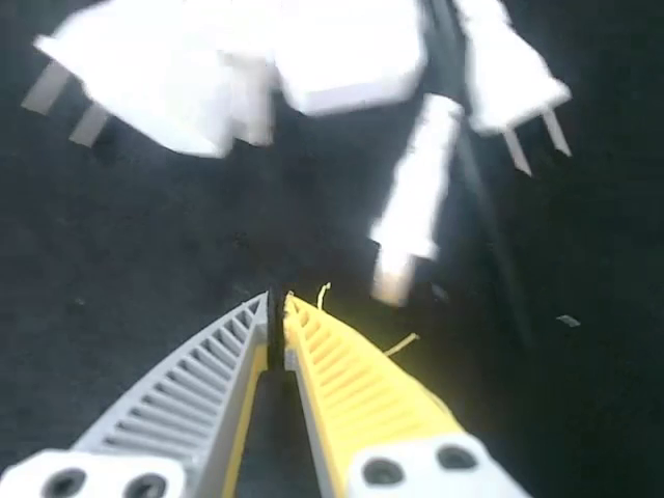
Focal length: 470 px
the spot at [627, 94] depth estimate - 146 millimetres
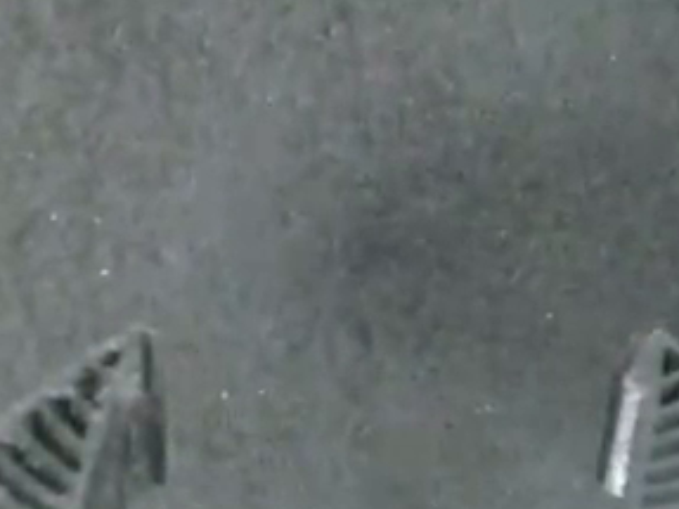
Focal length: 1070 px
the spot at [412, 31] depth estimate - 165 millimetres
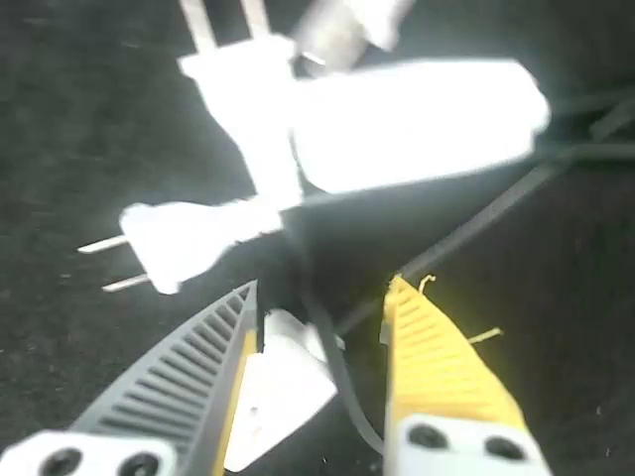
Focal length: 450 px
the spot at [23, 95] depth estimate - 112 millimetres
